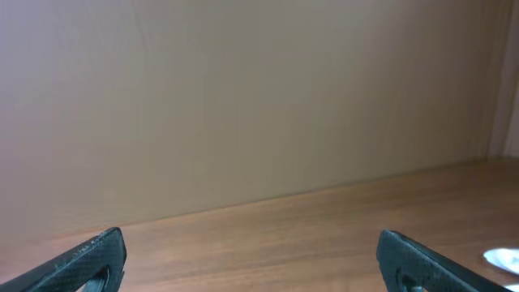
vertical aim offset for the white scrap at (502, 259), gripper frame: down 220 millimetres
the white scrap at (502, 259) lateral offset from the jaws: right 335 millimetres
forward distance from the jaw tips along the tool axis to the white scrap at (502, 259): 192 millimetres
